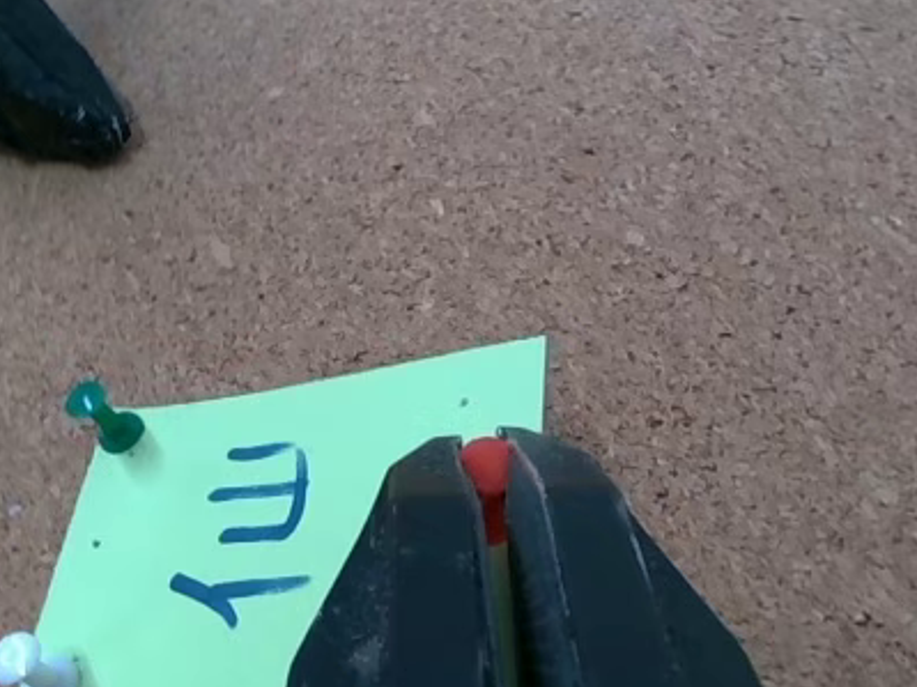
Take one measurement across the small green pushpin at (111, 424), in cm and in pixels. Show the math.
True size ~ 1.3 cm
Endpoints: (74, 387), (133, 445)
Apparent size = sqrt((133 - 74)**2 + (445 - 387)**2) = 83 px
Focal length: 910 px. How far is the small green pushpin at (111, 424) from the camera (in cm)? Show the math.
Distance from the camera = focal length * true size / apparent size = 910 * 1.3 / 83 = 14.3 cm
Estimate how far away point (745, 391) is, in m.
0.132
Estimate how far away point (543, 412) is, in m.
0.136
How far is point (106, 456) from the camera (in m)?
0.145
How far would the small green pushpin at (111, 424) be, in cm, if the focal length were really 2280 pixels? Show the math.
Distance from the camera = focal length * true size / apparent size = 2280 * 1.3 / 83 = 35.7 cm
